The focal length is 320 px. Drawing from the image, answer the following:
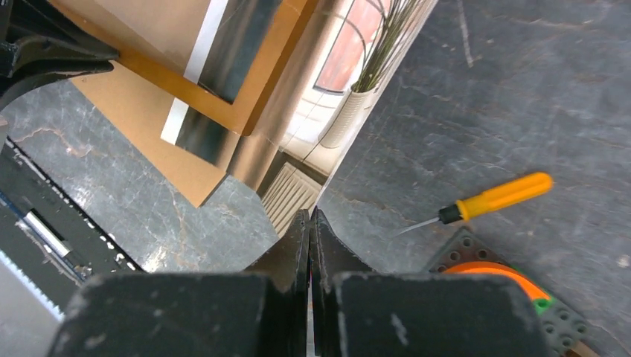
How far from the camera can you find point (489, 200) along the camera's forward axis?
261 mm

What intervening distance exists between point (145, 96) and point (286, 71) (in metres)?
0.157

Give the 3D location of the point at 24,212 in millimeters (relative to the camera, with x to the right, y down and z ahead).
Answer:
(-345, 39, 380)

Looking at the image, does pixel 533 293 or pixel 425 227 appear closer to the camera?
pixel 533 293

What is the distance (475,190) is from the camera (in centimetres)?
27.6

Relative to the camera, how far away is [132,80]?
330 millimetres

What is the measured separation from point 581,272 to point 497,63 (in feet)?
0.616

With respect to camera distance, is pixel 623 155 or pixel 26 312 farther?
pixel 26 312

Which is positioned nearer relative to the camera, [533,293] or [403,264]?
[533,293]

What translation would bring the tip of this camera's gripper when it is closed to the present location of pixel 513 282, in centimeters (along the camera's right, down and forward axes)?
(2.3, -0.6, -11.5)

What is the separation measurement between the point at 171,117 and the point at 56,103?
149 mm

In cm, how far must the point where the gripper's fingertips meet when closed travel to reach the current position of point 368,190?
15.5

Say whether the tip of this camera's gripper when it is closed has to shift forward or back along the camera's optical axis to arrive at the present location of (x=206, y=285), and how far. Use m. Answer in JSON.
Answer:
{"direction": "back", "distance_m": 0.116}

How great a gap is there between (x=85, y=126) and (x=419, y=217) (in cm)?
36.5

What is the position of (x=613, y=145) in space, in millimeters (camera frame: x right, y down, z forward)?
(237, -27, 252)

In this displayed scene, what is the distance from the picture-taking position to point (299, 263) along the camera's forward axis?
8.6 cm

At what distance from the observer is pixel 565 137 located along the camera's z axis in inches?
10.16

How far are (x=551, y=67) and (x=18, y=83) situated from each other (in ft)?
1.300

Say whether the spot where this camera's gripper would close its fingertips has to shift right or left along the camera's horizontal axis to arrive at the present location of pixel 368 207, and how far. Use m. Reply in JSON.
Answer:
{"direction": "right", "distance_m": 0.052}

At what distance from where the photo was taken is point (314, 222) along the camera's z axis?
0.404ft

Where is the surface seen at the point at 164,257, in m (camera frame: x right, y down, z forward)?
(-0.162, 0.085, 0.347)

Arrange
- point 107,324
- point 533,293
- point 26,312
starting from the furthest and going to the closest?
1. point 26,312
2. point 533,293
3. point 107,324

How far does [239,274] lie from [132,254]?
382mm

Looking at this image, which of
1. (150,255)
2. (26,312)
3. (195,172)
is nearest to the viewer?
(195,172)

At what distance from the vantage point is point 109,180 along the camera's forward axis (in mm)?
352

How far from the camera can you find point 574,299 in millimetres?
270

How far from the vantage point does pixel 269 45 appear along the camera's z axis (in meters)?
0.270
